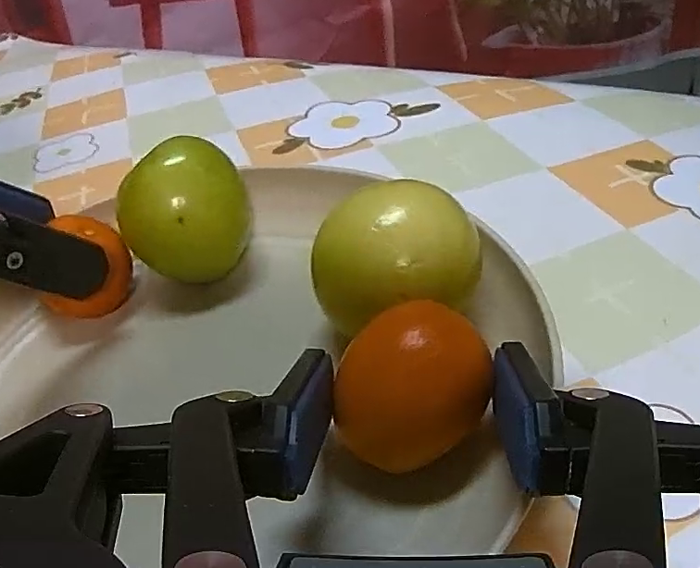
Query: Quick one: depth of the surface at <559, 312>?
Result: about 20.9 cm
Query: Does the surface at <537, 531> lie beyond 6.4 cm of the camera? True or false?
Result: true
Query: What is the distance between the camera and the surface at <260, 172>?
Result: about 24.9 cm
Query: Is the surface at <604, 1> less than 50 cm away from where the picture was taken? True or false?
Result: false
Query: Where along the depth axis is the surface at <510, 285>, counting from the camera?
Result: about 18.4 cm
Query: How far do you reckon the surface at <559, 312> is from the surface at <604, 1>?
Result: about 92.8 cm
